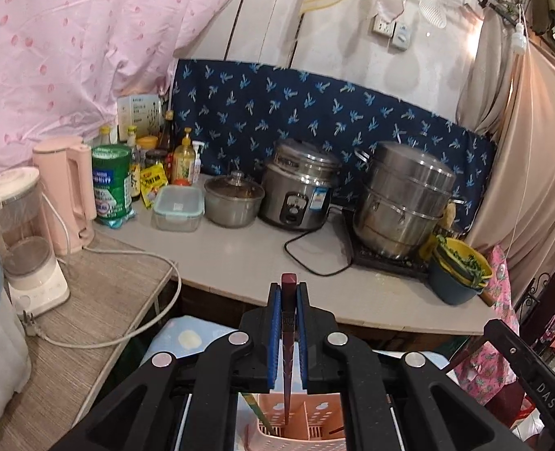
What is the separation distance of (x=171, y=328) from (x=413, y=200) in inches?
26.20

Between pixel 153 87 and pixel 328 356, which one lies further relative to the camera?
pixel 153 87

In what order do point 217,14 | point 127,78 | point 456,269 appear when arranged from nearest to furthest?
1. point 456,269
2. point 127,78
3. point 217,14

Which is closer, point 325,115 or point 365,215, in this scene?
point 365,215

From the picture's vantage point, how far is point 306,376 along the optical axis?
2.63 inches

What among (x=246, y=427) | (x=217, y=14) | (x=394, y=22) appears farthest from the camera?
(x=217, y=14)

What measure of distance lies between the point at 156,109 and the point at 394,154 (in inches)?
35.68

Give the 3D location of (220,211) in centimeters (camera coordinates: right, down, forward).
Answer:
(-16.9, -4.0, 72.9)

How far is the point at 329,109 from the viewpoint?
33.97 inches

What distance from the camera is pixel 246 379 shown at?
66mm

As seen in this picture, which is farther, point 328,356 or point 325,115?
point 325,115

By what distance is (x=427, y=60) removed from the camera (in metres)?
0.792

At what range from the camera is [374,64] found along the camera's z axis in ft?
2.784

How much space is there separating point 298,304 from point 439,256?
2.433ft

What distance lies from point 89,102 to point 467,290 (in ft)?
4.007

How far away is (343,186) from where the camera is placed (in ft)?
3.330

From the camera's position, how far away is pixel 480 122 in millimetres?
774

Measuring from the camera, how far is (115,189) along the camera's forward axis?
554mm

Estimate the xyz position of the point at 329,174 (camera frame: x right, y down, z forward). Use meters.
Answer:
(0.160, -0.157, 0.748)

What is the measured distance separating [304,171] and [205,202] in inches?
12.28

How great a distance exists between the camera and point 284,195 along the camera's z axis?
748 millimetres

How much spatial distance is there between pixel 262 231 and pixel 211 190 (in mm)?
199

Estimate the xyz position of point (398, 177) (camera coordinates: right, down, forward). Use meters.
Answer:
(0.326, -0.131, 0.612)
